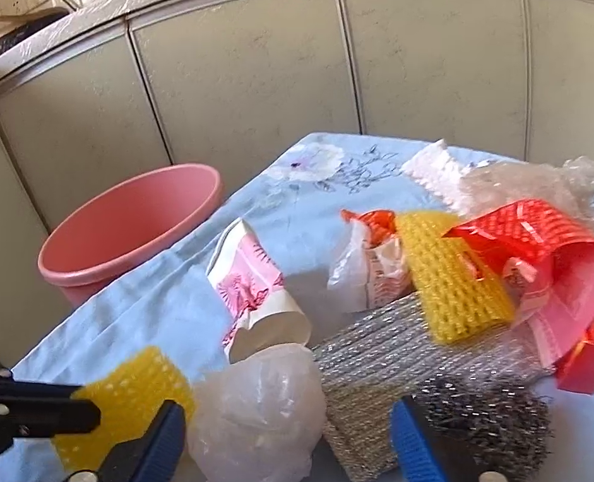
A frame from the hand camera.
Are the camera and the steel scourer seen at 489,411 separated by more than 26 cm? Reply YES or NO.
NO

Looking at this photo, what's the depth of the spot at 572,269?
15.5 cm

Which is the more faraway one, the spot at 185,180 or the crumpled white plastic bag seen at 259,430?
the spot at 185,180

Estimate how far the steel scourer seen at 489,411 lies from the crumpled white plastic bag seen at 259,430 in the physical scene.
8.5 cm

